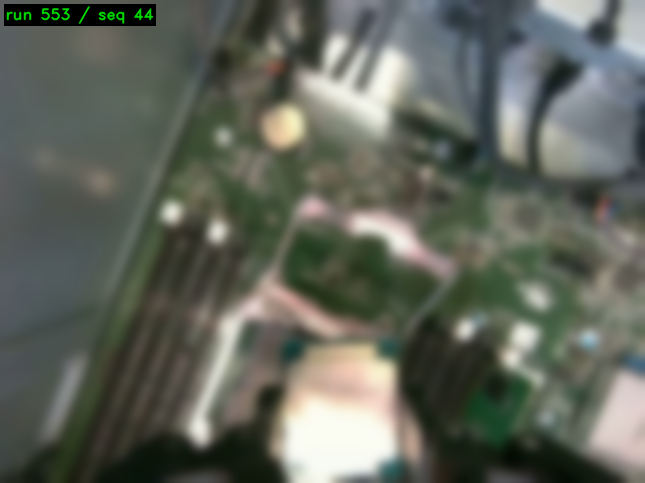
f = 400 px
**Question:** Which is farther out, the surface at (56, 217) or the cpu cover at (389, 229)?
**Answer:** The cpu cover at (389, 229)

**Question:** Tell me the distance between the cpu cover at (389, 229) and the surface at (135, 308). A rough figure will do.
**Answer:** Roughly 0.12 metres

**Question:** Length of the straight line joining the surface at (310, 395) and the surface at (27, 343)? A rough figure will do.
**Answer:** Roughly 0.10 metres

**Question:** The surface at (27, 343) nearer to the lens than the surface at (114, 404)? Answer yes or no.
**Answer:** Yes

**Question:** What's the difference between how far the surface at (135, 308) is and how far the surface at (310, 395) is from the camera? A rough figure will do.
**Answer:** Roughly 0.03 metres

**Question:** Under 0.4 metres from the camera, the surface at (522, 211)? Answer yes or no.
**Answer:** Yes

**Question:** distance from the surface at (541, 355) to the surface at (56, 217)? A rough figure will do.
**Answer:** Roughly 0.21 metres

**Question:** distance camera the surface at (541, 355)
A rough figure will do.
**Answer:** Roughly 0.19 metres

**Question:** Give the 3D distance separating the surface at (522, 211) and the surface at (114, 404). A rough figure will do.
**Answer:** Roughly 0.21 metres

